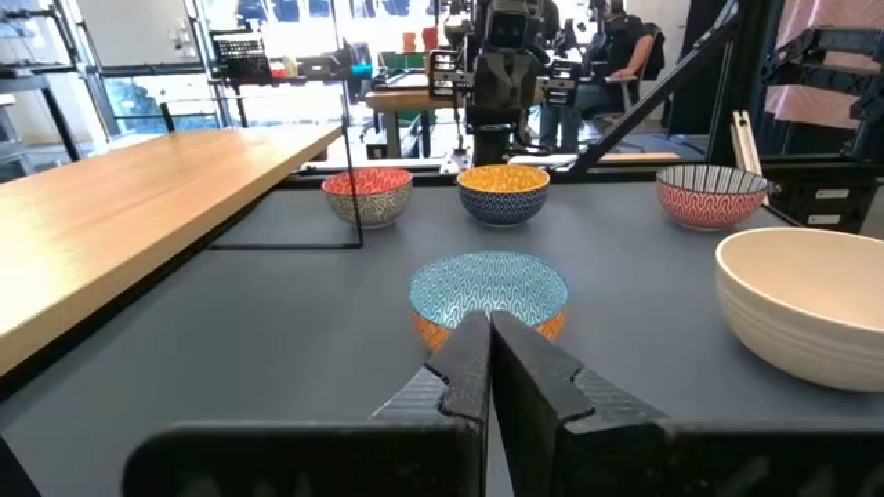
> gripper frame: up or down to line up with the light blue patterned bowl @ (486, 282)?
down
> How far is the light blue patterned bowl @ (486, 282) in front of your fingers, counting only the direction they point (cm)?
roughly 26 centimetres
